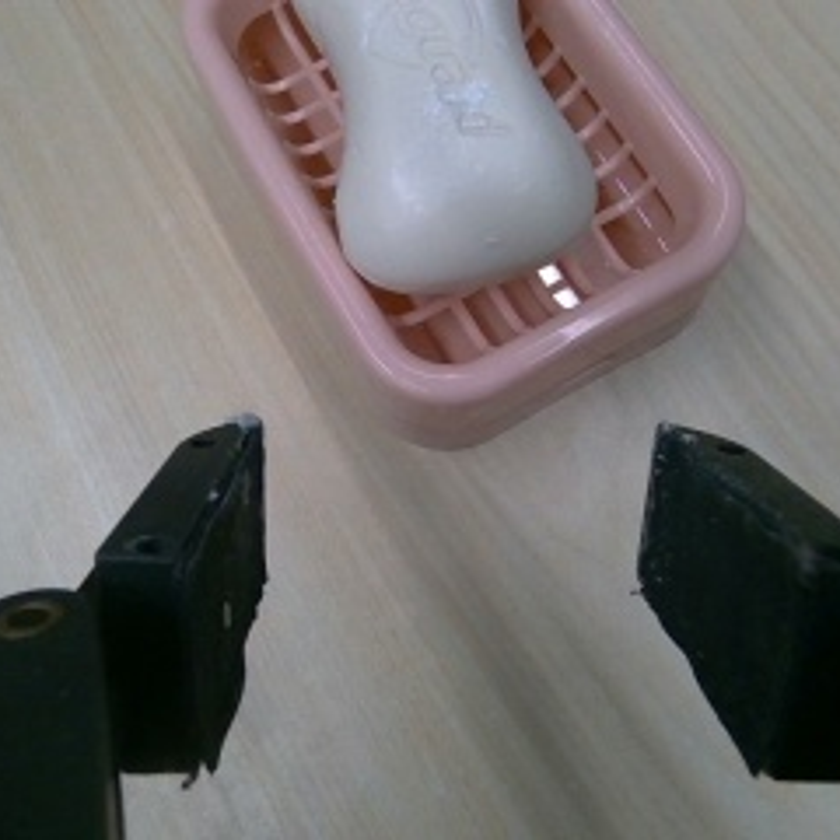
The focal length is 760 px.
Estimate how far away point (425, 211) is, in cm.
14.1
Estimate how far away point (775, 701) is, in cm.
7.2
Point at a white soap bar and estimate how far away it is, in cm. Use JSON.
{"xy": [467, 197], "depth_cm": 14.0}
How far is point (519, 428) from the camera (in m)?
0.18
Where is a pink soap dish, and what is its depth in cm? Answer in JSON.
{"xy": [673, 218], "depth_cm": 16.6}
